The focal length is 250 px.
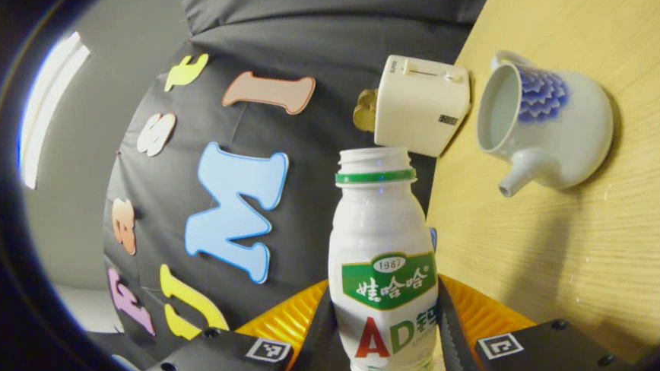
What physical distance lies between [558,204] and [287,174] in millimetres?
616

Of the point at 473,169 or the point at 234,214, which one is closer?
the point at 473,169

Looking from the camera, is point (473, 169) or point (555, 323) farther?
point (473, 169)

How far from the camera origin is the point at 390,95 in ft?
1.26

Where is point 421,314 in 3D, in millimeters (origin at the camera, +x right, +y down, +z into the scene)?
(44, 79, 106)

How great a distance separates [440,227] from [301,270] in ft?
1.24

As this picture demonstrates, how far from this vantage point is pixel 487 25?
291 mm

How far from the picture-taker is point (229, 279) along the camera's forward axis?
2.099ft

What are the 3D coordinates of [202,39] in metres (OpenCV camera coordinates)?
(-0.683, -0.780, 0.870)

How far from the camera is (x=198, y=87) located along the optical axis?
818 mm

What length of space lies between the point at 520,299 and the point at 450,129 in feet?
1.21

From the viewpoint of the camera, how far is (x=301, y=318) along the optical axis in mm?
103

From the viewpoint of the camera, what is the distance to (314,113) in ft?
2.25

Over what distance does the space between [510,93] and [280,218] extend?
60.9 centimetres

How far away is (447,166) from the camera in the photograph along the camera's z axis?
476mm

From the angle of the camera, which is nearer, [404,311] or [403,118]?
[404,311]

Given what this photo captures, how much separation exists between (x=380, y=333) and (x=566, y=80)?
19.0 centimetres

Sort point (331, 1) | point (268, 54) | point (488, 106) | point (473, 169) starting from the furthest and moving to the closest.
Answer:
1. point (268, 54)
2. point (331, 1)
3. point (473, 169)
4. point (488, 106)

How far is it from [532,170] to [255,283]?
2.296 feet

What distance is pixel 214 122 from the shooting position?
2.479 ft

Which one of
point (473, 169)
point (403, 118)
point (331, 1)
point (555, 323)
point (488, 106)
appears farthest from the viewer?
point (331, 1)

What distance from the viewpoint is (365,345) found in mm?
106

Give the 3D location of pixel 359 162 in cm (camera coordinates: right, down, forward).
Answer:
(1.3, -1.2, 11.0)
